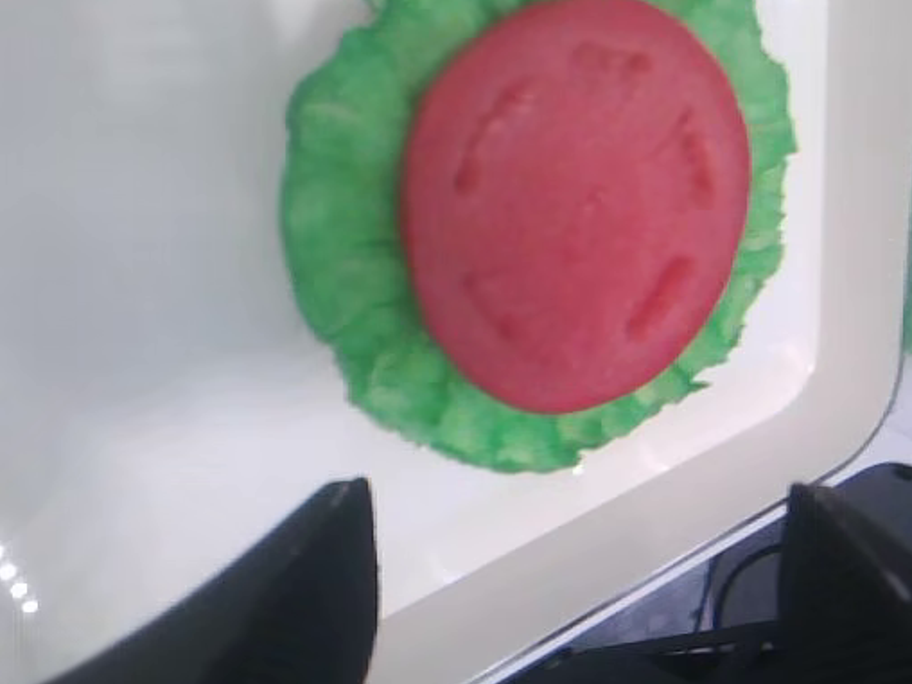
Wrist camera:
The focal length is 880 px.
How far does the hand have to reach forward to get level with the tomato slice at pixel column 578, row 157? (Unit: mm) 57 mm
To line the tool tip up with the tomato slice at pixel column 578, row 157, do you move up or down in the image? up
